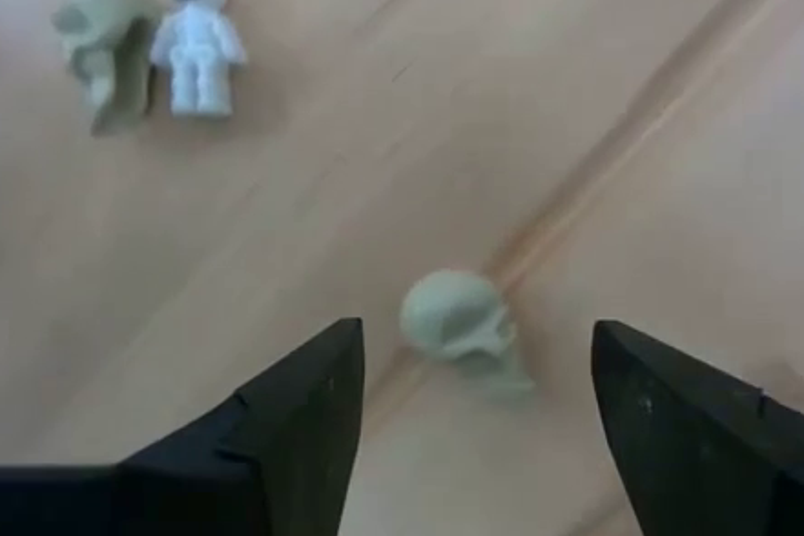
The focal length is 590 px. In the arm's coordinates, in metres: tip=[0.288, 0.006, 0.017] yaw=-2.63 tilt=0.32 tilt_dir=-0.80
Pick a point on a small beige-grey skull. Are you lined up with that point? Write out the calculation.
Small beige-grey skull: pixel (458, 319)
Where the gripper would land: (480, 333)
Gap right in the picture ≈ -0.004 m
Gap up in the picture ≈ 0.003 m
Picture right, in the arm's axes = (cos(yaw), sin(yaw)) = (cos(-2.63), sin(-2.63)) = (-0.872, -0.490)
Picture up, in the arm's axes = (-sin(yaw), cos(yaw)) = (0.490, -0.872)
Move = gap right × picture right + gap up × picture up = -0.004 × (-0.872, -0.490) + 0.003 × (0.490, -0.872) = (0.005, -0.001) m
New position = tip + move = (0.288, 0.006) + (0.005, -0.001) = (0.293, 0.005) m
Length of the move = √(0.005² + (-0.001)²) = 0.005 m
Lined up (within 0.02 m)? 0.005 < 0.02, so yes
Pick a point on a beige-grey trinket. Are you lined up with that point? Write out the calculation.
Beige-grey trinket: pixel (108, 50)
Where the gripper would land: (480, 333)
Gap right in the picture ≈ -0.079 m
Gap up in the picture ≈ 0.060 m
Picture right, in the arm's axes = (cos(yaw), sin(yaw)) = (cos(-2.63), sin(-2.63)) = (-0.872, -0.490)
Picture up, in the arm's axes = (-sin(yaw), cos(yaw)) = (0.490, -0.872)
Move = gap right × picture right + gap up × picture up = -0.079 × (-0.872, -0.490) + 0.060 × (0.490, -0.872) = (0.098, -0.014) m
New position = tip + move = (0.288, 0.006) + (0.098, -0.014) = (0.386, -0.008) m
Length of the move = √(0.098² + (-0.014)²) = 0.099 m
Lined up (within 0.02 m)? 0.099 ≥ 0.02, so no
